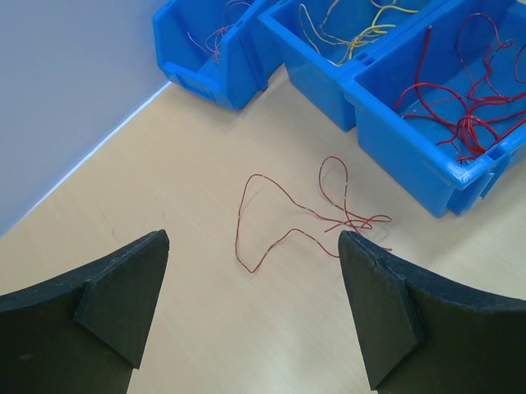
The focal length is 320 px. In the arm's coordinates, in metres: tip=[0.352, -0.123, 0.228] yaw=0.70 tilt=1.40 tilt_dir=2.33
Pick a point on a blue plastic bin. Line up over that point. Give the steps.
Blue plastic bin: at (249, 57)
Spot straight below the gripper: (323, 312)
Gap right in the picture: about -0.056 m
Gap up in the picture: about 0.312 m
Picture right, in the arm's axes = (cos(yaw), sin(yaw)) = (cos(0.70), sin(0.70)) = (0.765, 0.644)
Picture up, in the arm's axes = (-sin(yaw), cos(yaw)) = (-0.644, 0.765)
Move = gap right * picture right + gap up * picture up = -0.056 * (0.765, 0.644) + 0.312 * (-0.644, 0.765) = (-0.244, 0.203) m
Target = tip + move = (0.352, -0.123) + (-0.244, 0.203) = (0.108, 0.080) m
Length of the move = sqrt((-0.244)^2 + 0.203^2) = 0.317 m
Already lined up (within 0.02 m)? 0.317 >= 0.02, so no
